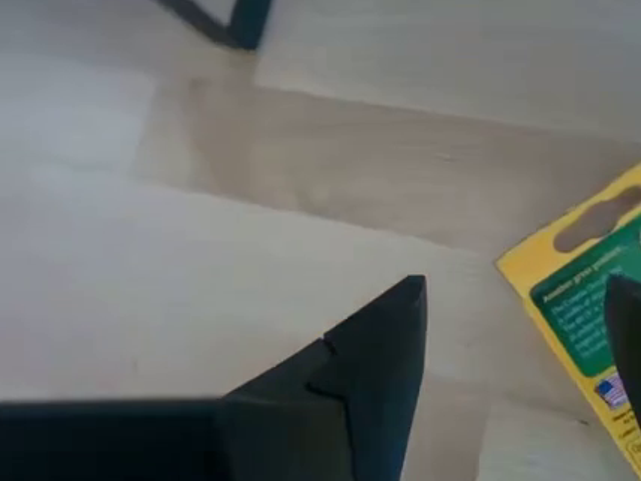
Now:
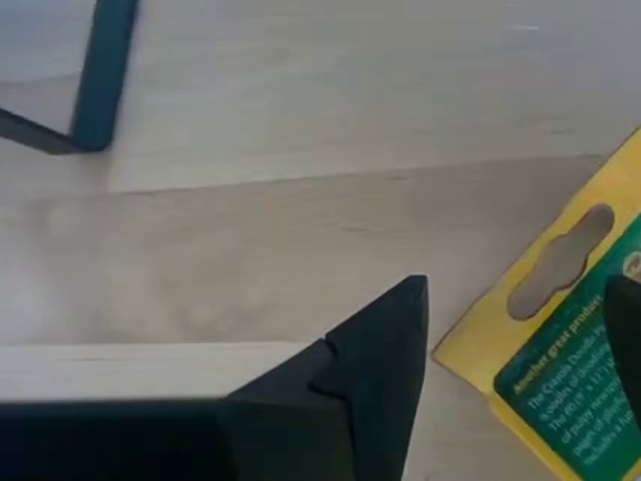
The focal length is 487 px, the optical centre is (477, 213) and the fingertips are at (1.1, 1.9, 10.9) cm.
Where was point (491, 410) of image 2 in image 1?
[524, 308]
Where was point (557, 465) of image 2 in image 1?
[561, 353]
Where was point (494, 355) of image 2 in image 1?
[536, 272]
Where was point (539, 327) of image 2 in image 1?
[572, 260]
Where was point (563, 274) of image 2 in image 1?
[598, 228]
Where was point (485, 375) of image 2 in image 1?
[526, 284]
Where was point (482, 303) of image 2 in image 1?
[537, 235]
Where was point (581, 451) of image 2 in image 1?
[580, 348]
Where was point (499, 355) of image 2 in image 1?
[539, 273]
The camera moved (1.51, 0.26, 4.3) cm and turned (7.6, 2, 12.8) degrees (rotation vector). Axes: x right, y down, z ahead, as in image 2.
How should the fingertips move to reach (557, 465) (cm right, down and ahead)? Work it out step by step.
Match in image 1: (561, 353)
Lens distortion: small
Without the rotation = (561, 353) rotated by (-7.6, -2, -12.8) degrees = (585, 403)
Disparity in y = 403 - 465 = -62 px
Pixels from centre = 403 - 213 = 190 px
Depth = (focal length * move down - pixels from centre * move ahead) / disparity = (487 * 0.26 - 190 * 4.3) / (-62) = (126.62 - 817) / (-62) = -690.38 / (-62) = 11.1 cm
Right of the camera = (x - centre x) * depth / focal length = (557 - 477) * 11.1 / 487 = 1.8 cm
Down from the camera = (y - centre y) * depth / focal length = (465 - 213) * 11.1 / 487 = 5.7 cm
Offset = (right, down, depth) - fingertips = (1.8, 5.7, 11.1) - (1.1, 1.9, 10.9) = (0.7, 3.8, 0.2) cm
Between the fingers? no
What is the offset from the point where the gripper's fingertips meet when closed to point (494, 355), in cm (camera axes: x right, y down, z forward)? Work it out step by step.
Match in image 1: (536, 272)
Lens distortion: small
Without the rotation = (536, 272) rotated by (-7.6, -2, -12.8) degrees = (539, 325)
Disparity in x = 539 - 494 = 45 px
Pixels from centre = 539 - 477 = 62 px
Depth = (focal length * move right - pixels from centre * move ahead) / disparity = (487 * 1.51 - 62 * 4.3) / 45 = (735.37 - 266.6) / 45 = 468.77 / 45 = 10.4 cm
Right of the camera = (x - centre x) * depth / focal length = (494 - 477) * 10.4 / 487 = 0.4 cm
Down from the camera = (y - centre y) * depth / focal length = (355 - 213) * 10.4 / 487 = 3.0 cm
Offset = (right, down, depth) - fingertips = (0.4, 3.0, 10.4) - (1.1, 1.9, 10.9) = (-0.7, 1.1, -0.5) cm
Between the fingers? yes
